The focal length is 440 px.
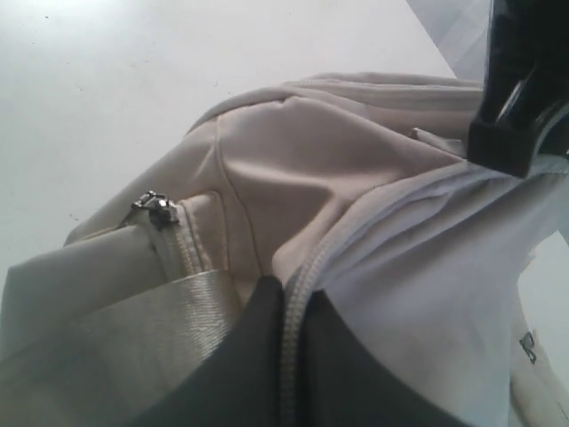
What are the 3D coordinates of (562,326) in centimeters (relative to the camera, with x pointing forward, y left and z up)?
(46.5, -29.3, -14.0)

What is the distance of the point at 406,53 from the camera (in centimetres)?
62.2

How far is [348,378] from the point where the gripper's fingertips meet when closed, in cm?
4.9

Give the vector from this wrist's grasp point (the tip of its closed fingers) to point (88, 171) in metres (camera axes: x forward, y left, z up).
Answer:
(0.189, 0.138, 0.050)

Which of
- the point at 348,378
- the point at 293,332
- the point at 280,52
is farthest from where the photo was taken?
the point at 280,52

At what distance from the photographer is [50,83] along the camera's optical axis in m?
0.34

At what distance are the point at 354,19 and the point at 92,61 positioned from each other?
0.38 m

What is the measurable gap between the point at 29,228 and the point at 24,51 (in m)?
0.15

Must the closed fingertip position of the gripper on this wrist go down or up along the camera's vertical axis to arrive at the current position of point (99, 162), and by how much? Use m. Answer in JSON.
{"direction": "up", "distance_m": 0.056}

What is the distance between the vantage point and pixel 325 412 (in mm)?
62

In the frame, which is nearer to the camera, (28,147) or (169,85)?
(28,147)

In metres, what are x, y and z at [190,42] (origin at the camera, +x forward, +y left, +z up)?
(0.426, 0.089, 0.146)

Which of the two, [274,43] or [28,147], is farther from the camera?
[274,43]

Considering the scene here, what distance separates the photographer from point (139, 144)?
0.34 m

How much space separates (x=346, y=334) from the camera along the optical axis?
8.8 cm

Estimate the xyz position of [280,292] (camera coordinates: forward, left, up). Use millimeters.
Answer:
(106, 1, -24)

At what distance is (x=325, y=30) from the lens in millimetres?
558

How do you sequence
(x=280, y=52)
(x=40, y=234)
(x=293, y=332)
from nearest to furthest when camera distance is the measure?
1. (x=293, y=332)
2. (x=40, y=234)
3. (x=280, y=52)

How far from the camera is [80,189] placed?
0.980ft

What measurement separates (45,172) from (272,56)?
0.26 meters

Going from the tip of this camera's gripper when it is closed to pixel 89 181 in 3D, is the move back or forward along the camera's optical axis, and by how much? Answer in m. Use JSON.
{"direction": "forward", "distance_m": 0.184}

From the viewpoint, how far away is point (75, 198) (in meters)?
0.29

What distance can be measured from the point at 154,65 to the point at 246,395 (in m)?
0.37

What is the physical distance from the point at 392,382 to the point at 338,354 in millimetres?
11

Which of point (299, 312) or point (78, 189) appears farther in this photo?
point (78, 189)

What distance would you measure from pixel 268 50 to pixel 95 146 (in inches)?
8.92

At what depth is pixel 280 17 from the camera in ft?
1.71
